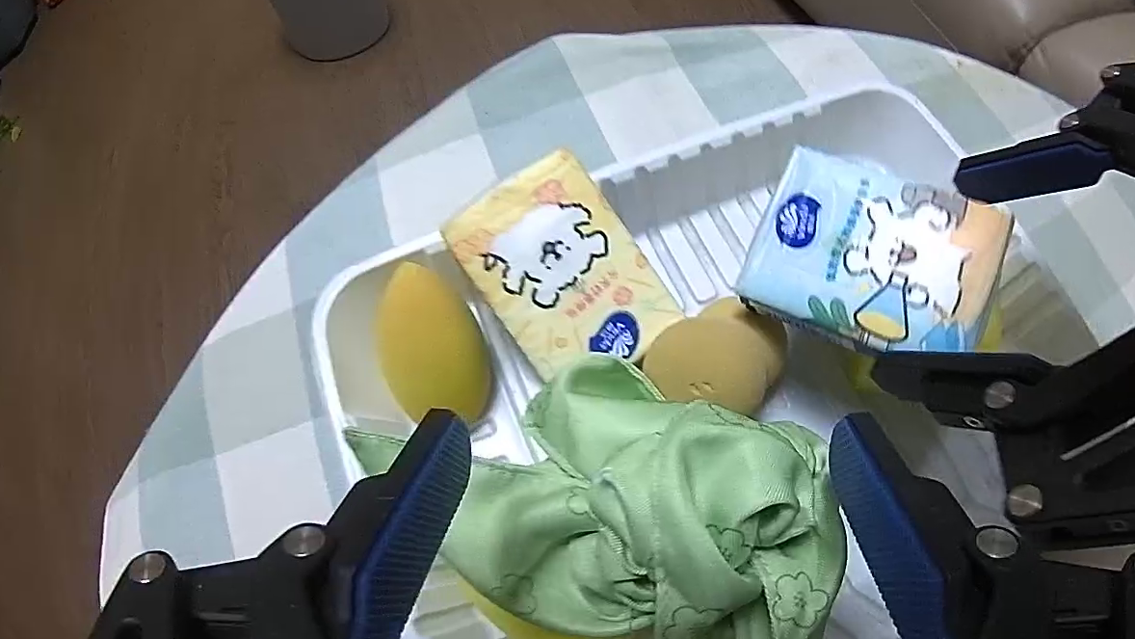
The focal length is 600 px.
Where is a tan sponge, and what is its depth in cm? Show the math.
Location: (720, 364)
Endpoints: (664, 328), (772, 388)
Span in the image = √((772 − 664)² + (388 − 328)²) = 124 px
True span ≈ 4.0 cm
Distance from the camera = focal length × true span / span in the image = 600 × 4.0 / 124 = 19.4 cm
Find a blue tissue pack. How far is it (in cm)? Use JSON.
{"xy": [874, 258], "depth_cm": 16.5}
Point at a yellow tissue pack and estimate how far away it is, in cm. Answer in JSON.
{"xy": [546, 268], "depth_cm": 19.0}
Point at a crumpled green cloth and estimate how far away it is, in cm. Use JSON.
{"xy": [672, 519], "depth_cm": 11.3}
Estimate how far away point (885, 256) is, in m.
0.16
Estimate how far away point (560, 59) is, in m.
0.29
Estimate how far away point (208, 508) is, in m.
0.18
